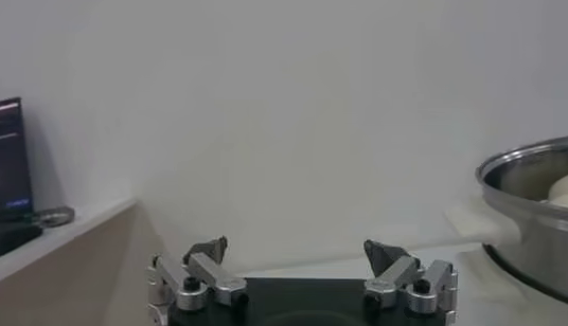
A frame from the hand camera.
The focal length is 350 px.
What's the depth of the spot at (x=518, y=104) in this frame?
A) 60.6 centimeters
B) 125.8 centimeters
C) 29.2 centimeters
A
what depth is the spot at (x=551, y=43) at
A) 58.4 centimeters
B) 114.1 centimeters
A
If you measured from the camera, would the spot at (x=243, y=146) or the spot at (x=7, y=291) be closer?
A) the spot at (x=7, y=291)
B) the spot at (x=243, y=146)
B
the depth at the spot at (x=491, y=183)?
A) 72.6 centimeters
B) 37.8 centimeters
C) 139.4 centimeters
B
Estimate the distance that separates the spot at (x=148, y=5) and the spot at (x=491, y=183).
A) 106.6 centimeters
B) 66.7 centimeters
B
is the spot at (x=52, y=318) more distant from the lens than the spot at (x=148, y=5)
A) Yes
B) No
A
